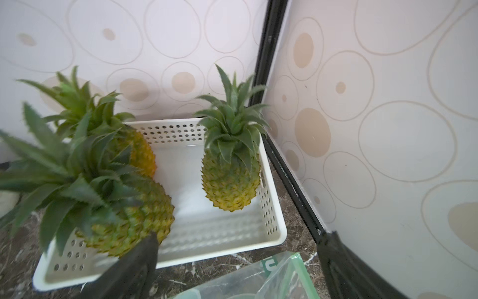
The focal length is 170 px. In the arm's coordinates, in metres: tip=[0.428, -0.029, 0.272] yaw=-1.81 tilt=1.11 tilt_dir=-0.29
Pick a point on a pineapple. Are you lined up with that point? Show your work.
Pineapple: at (230, 178)
Going straight down, the gripper lands at: (224, 271)
Error right in the picture ≈ -0.002 m
Error up in the picture ≈ 0.097 m
Picture right, in the arm's axes = (cos(yaw), sin(yaw)) = (cos(-1.81), sin(-1.81)) = (-0.237, -0.972)
Picture up, in the arm's axes = (-sin(yaw), cos(yaw)) = (0.972, -0.237)
Move = error right * picture right + error up * picture up = -0.002 * (-0.237, -0.972) + 0.097 * (0.972, -0.237) = (0.095, -0.021) m
New position = tip + move = (0.428, -0.029) + (0.095, -0.021) = (0.523, -0.050) m
Distance to move = sqrt(0.095^2 + (-0.021)^2) = 0.097 m
Lined up (within 0.02 m)? 0.097 >= 0.02, so no
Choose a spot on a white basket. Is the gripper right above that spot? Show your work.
White basket: at (176, 132)
Going straight down, the gripper lands at: (224, 271)
Error right in the picture ≈ -0.129 m
Error up in the picture ≈ 0.243 m
Picture right, in the arm's axes = (cos(yaw), sin(yaw)) = (cos(-1.81), sin(-1.81)) = (-0.237, -0.972)
Picture up, in the arm's axes = (-sin(yaw), cos(yaw)) = (0.972, -0.237)
Move = error right * picture right + error up * picture up = -0.129 * (-0.237, -0.972) + 0.243 * (0.972, -0.237) = (0.267, 0.068) m
New position = tip + move = (0.428, -0.029) + (0.267, 0.068) = (0.695, 0.039) m
Distance to move = sqrt(0.267^2 + 0.068^2) = 0.276 m
Lined up (within 0.02 m)? 0.276 >= 0.02, so no
